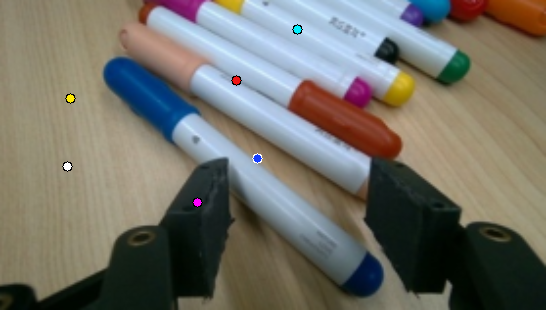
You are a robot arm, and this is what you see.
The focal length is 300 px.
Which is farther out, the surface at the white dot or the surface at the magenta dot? Farther: the surface at the white dot
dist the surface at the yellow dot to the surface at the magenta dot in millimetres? It comes to 107 millimetres.
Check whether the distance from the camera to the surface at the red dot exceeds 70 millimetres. Yes.
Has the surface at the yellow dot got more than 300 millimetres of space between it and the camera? No.
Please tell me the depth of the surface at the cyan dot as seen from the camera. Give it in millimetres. Its depth is about 139 millimetres.
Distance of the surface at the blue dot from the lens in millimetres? Approximately 125 millimetres.
